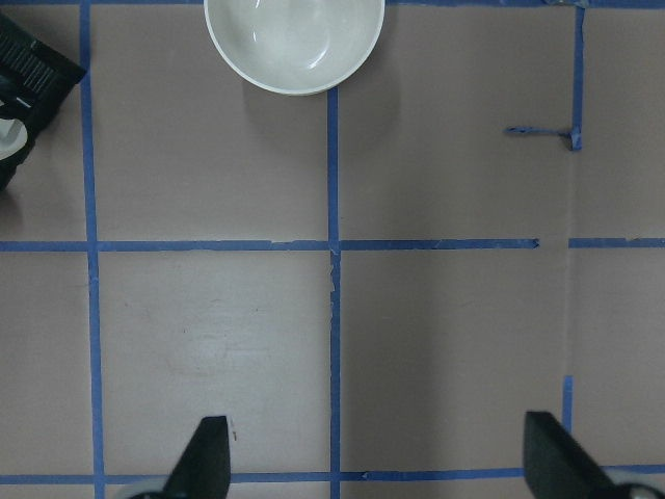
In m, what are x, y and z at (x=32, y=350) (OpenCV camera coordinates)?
(-0.303, 0.100, 0.482)

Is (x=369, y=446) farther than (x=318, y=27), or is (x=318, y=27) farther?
(x=369, y=446)

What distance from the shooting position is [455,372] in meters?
0.49

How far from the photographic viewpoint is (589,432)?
0.50 meters

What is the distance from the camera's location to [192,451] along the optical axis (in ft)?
0.40

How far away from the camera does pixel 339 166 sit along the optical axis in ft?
1.57

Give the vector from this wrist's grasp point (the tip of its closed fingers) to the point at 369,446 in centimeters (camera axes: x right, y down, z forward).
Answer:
(2.3, 14.4, 33.7)

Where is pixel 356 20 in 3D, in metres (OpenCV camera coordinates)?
(0.020, -0.212, 0.442)

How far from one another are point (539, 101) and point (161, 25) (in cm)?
37.9

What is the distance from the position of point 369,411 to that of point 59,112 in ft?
1.40

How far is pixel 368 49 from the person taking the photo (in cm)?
41.0

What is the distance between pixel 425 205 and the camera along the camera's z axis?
48.3 cm

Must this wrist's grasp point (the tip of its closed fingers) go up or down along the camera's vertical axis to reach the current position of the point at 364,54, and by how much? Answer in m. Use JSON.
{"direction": "up", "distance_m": 0.225}

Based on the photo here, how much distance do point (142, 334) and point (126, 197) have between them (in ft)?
0.45

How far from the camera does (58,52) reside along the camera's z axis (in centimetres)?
46.5

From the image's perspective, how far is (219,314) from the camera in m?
0.48

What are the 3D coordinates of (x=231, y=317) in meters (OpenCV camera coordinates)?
(-0.105, 0.067, 0.486)

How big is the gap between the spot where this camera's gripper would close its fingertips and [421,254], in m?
0.34

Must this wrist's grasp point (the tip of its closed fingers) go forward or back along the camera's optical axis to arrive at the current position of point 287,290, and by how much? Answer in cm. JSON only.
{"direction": "forward", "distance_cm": 32.5}

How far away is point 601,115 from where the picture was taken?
0.48 metres

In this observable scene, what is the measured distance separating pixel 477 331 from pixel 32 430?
463mm

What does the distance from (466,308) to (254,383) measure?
0.23 m

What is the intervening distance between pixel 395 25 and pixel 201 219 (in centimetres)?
27.1

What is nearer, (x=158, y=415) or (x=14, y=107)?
(x=14, y=107)
